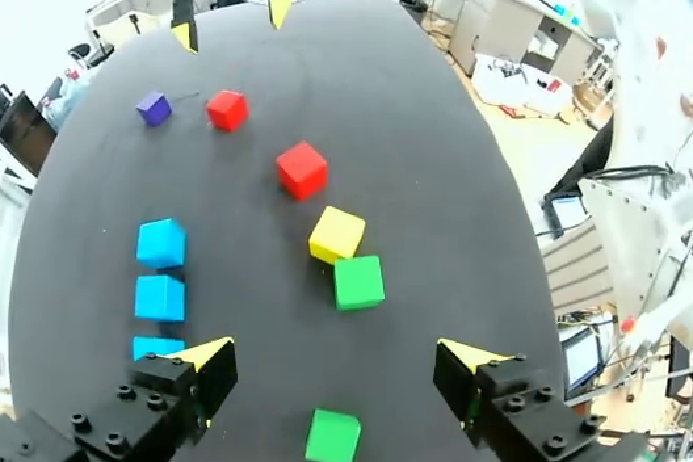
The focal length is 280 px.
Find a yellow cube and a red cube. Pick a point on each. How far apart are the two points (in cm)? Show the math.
Yellow cube: at (337, 232), depth: about 18.9 cm
Red cube: at (302, 167), depth: about 20.9 cm
Gap in the image plane: about 5.9 cm
Depth gap = 20.9 - 18.9 = 2.0 cm
Straight-line distance = sqrt(gap in the image plane^2 + depth gap^2) = sqrt(5.9^2 + 2.0^2) = 6.2 cm
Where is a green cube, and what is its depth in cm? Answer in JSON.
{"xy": [335, 432], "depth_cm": 14.1}
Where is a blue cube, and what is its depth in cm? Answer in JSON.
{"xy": [159, 294], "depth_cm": 16.8}
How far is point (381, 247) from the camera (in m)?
0.22
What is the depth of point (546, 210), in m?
0.75
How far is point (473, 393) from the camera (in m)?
0.07
